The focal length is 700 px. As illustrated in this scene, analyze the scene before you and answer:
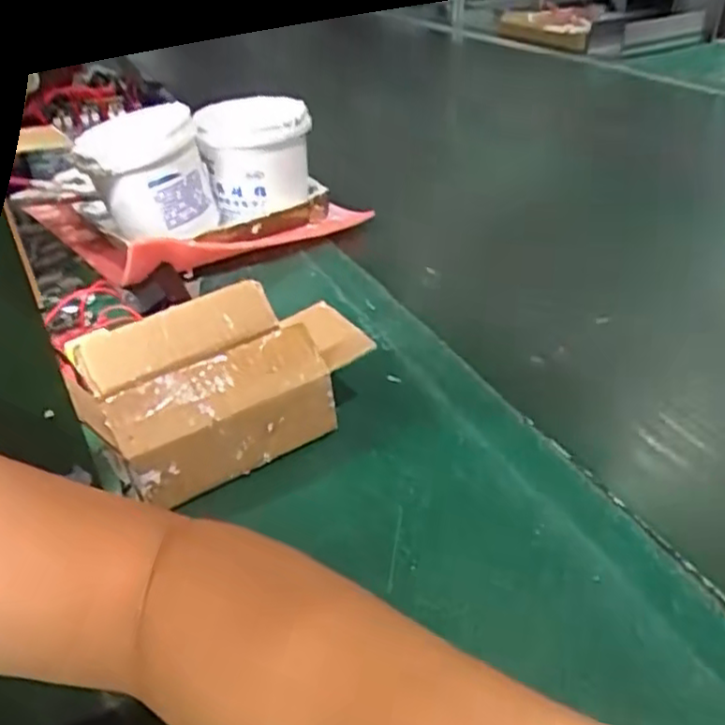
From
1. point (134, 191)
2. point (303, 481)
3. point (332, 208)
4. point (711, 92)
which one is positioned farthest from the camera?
point (711, 92)

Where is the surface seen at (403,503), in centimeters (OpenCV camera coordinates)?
(2.6, 8.9, 44.2)

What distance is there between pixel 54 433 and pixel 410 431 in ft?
0.803

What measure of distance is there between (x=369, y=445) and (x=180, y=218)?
35.3cm

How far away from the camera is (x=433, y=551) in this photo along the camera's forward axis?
425mm

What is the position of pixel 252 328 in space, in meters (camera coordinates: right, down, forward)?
(-0.081, -0.025, 0.517)

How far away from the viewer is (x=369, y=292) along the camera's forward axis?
0.670 m

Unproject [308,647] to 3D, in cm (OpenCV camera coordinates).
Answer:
(-1.8, 9.7, 23.8)

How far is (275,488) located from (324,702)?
25.4 centimetres

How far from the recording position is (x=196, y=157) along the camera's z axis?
72.3cm

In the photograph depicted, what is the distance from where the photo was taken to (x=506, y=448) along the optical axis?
1.558ft

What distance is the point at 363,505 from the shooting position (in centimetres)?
44.4

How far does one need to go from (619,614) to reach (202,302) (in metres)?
0.346

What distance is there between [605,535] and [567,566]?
3.1cm

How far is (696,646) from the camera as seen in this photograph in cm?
35.2

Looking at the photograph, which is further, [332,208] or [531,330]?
[531,330]

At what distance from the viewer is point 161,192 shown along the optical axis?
687 millimetres

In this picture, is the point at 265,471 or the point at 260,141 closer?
the point at 265,471

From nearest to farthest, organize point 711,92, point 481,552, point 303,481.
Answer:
point 481,552 < point 303,481 < point 711,92

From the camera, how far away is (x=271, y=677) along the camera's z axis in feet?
0.776

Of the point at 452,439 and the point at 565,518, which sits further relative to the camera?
the point at 452,439

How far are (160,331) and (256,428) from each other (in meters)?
0.112

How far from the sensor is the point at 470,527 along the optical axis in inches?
16.95
